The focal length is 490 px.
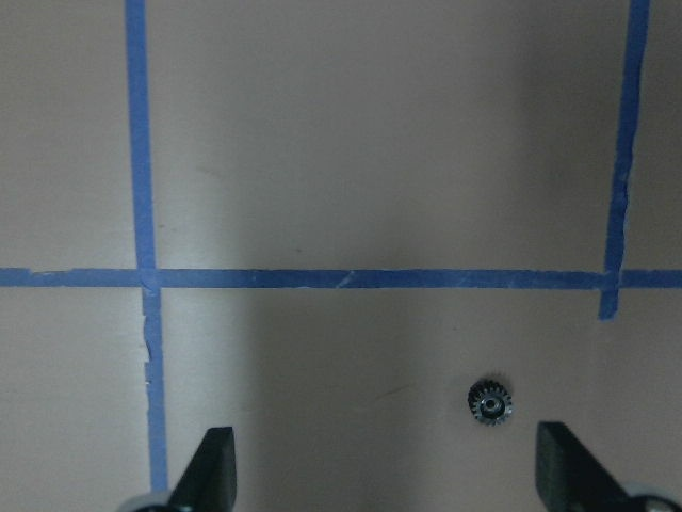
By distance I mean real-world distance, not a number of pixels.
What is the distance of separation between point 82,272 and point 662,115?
12.11 inches

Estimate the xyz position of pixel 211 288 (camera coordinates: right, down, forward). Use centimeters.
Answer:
(-7.0, 1.6, 26.2)

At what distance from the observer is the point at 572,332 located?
0.264 m

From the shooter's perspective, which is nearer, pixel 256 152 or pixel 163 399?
pixel 256 152

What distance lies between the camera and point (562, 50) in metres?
0.241

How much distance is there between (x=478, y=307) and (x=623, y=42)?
0.149m

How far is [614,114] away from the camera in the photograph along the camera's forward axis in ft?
0.807

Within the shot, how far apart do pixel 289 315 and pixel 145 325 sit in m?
0.078

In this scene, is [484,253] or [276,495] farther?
[276,495]

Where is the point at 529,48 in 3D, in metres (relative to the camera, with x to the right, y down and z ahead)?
(0.091, -0.102, 0.241)

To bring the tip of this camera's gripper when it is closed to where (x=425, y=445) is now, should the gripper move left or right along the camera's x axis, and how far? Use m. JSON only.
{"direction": "right", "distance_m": 0.033}

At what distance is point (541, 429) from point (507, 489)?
6.48 inches

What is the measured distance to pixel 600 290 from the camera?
0.260m

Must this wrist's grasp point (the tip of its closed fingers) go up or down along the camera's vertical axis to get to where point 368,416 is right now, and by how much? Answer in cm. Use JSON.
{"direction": "down", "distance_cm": 3.0}

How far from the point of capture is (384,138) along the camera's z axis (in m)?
0.249

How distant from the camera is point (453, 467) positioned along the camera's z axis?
277 mm

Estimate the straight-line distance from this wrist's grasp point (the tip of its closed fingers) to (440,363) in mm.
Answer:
115

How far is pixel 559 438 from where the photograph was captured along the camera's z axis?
0.432 ft

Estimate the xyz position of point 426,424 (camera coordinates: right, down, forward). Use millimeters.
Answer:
(46, 92, 273)

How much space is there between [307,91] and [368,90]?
30 millimetres

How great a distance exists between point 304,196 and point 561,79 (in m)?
0.140

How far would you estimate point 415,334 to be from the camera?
0.265 meters

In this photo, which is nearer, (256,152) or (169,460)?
(256,152)

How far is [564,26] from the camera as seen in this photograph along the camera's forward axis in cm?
24.0

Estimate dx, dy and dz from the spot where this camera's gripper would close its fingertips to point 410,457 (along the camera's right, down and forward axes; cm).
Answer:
(2.5, 5.4, 11.7)
